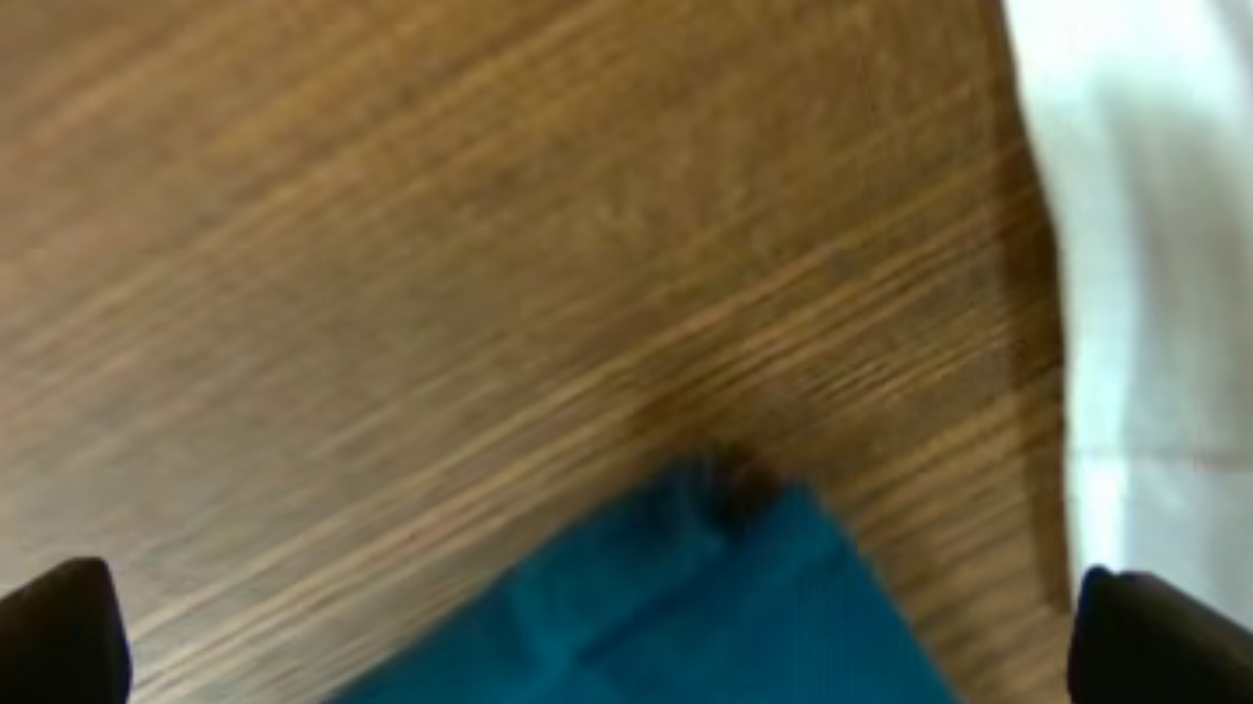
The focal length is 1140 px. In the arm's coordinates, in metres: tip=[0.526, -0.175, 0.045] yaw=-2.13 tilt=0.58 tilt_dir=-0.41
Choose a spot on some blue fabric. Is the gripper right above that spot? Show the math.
Blue fabric: at (684, 684)
Going straight down, the gripper lands at: (663, 530)
Gap right in the picture: about 0.003 m
Gap up in the picture: about -0.020 m
Picture right, in the arm's axes = (cos(yaw), sin(yaw)) = (cos(-2.13), sin(-2.13)) = (-0.531, -0.848)
Picture up, in the arm's axes = (-sin(yaw), cos(yaw)) = (0.848, -0.531)
Move = gap right * picture right + gap up * picture up = 0.003 * (-0.531, -0.848) + (-0.020) * (0.848, -0.531) = (-0.019, 0.008) m
Goal = tip + move = (0.526, -0.175) + (-0.019, 0.008) = (0.507, -0.167) m
Length of the move = sqrt((-0.019)^2 + 0.008^2) = 0.021 m
Lined up (within 0.02 m)? 0.021 >= 0.02, so no
